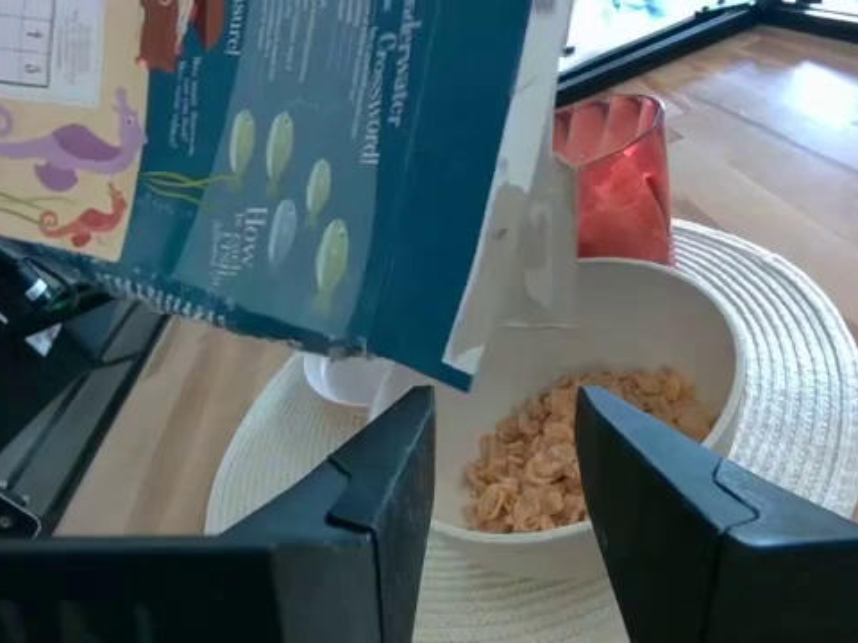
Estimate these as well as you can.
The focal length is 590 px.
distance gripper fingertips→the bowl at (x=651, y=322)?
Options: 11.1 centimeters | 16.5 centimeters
16.5 centimeters
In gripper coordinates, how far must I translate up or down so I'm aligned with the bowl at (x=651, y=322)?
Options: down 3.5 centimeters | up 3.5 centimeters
down 3.5 centimeters
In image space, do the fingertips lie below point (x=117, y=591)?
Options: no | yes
no
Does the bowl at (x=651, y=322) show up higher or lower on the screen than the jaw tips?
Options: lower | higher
higher
